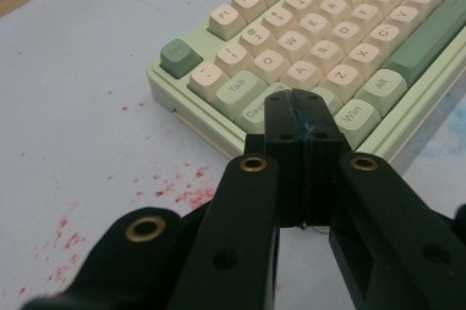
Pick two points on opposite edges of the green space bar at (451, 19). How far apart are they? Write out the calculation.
Actual size ~ 1.7 cm
Opposite edges: (438, 7), (461, 27)
Apparent size = sqrt((461 - 438)**2 + (27 - 7)**2) = 30 px
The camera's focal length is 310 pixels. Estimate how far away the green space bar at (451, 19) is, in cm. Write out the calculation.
Depth = focal length * actual size / apparent size = 310 * 1.7 / 30 = 17.6 cm
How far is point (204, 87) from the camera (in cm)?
16.4
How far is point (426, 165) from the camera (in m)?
0.155
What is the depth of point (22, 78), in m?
0.254
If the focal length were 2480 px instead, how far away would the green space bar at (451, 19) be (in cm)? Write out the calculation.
Depth = focal length * actual size / apparent size = 2480 * 1.7 / 30 = 140.5 cm
